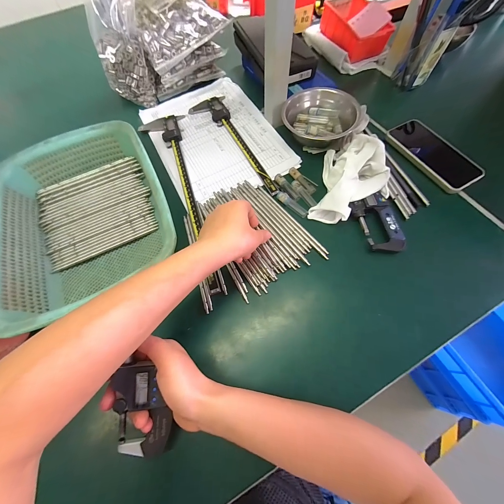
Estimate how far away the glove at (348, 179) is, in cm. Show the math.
Endpoints: (378, 138), (308, 218)
Actual size: about 16.9 cm
Apparent size = sqrt((378 - 308)^2 + (218 - 138)^2) = 106 px
Focal length: about 230 px
Depth = focal length * actual size / apparent size = 230 * 16.9 / 106 = 36.7 cm
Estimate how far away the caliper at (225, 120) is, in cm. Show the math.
Endpoints: (193, 106), (278, 190)
Actual size: about 22.5 cm
Apparent size = sqrt((278 - 193)^2 + (190 - 106)^2) = 120 px
Depth = focal length * actual size / apparent size = 230 * 22.5 / 120 = 43.1 cm
